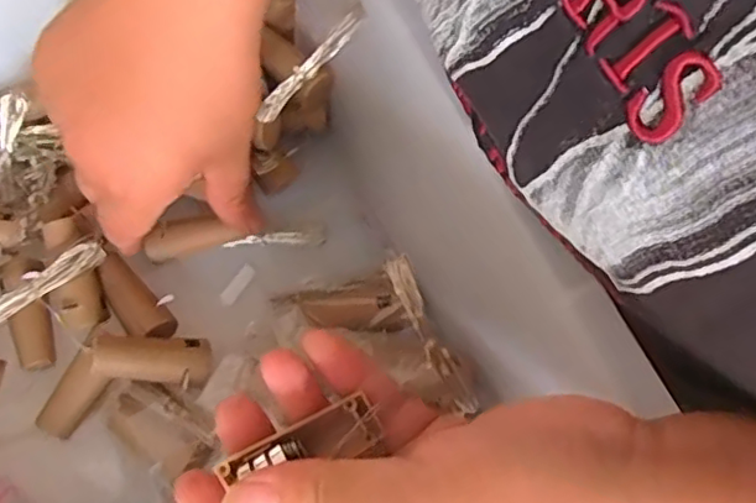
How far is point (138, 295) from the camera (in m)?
0.314
